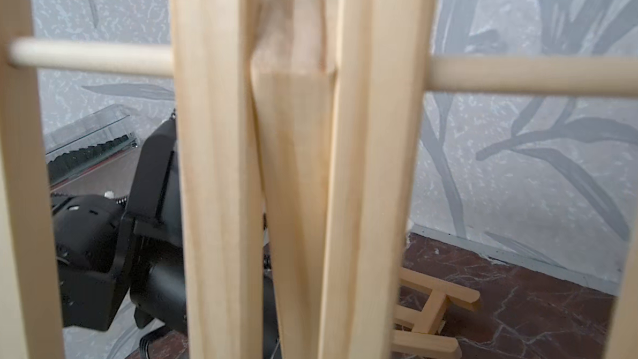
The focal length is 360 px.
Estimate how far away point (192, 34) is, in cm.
5.9
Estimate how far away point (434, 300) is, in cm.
44.1
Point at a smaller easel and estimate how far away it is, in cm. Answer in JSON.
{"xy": [420, 341], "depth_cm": 40.1}
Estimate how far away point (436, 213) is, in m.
0.607
